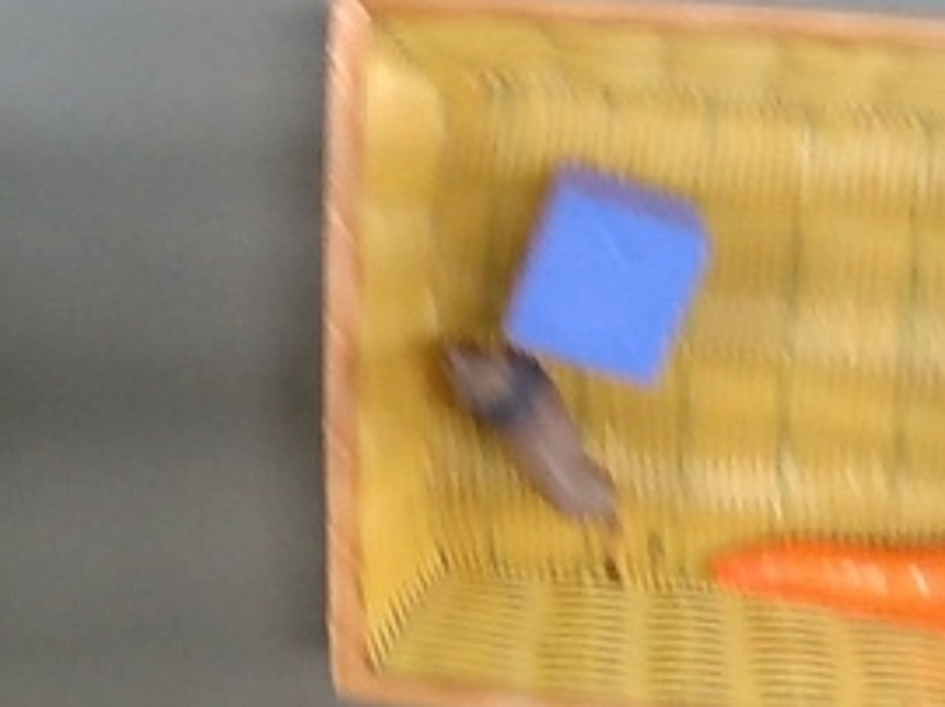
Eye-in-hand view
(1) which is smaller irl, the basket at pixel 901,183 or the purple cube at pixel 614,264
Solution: purple cube
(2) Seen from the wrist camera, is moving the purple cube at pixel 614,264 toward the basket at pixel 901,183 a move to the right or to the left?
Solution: right
